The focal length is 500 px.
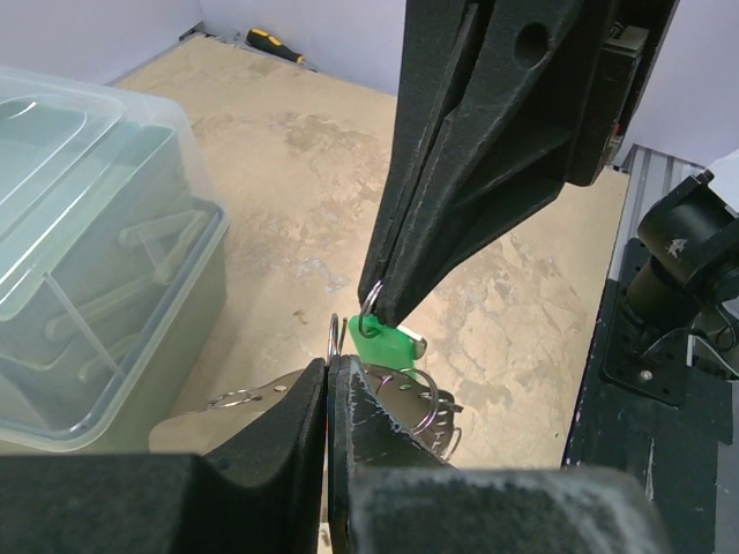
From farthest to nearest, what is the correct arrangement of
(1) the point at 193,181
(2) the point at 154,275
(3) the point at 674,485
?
1. (3) the point at 674,485
2. (1) the point at 193,181
3. (2) the point at 154,275

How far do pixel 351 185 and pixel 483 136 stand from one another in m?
0.487

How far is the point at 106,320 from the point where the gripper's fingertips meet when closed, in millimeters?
197

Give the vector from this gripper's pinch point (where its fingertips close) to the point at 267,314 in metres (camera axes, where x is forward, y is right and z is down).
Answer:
(0.324, -0.088, 0.010)

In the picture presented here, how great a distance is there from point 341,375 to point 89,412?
0.715 ft

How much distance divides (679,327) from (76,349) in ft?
1.557

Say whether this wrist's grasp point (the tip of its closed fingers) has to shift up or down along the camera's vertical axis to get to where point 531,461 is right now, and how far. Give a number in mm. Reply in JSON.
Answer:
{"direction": "down", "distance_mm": 124}

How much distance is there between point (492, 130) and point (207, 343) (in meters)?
0.382

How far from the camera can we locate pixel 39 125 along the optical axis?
0.286m

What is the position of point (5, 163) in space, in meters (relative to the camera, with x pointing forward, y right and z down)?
(0.263, -0.197, -0.061)

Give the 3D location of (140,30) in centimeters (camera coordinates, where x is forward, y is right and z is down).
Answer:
(75.6, -35.4, -38.0)

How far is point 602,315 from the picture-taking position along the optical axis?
49.9 cm

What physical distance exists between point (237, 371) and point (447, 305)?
0.210 metres

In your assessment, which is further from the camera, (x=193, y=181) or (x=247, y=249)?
(x=247, y=249)

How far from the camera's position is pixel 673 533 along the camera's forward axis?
1.195ft

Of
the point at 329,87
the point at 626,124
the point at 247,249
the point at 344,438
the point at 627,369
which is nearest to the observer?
the point at 344,438

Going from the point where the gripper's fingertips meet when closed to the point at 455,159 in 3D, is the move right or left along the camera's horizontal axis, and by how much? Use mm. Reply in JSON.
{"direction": "right", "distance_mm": 32}

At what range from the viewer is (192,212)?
1.197ft

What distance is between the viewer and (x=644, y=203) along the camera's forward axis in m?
0.618

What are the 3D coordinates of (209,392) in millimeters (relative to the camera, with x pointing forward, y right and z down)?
(416, -135, 98)

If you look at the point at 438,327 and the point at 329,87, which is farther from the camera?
the point at 329,87

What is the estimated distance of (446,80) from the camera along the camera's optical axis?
0.125m

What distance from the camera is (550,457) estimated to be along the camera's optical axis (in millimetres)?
404

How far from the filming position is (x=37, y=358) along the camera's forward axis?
9.47 inches

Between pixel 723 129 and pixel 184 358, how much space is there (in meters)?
0.688

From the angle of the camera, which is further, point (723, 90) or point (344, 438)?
point (723, 90)

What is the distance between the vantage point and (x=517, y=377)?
0.448 metres
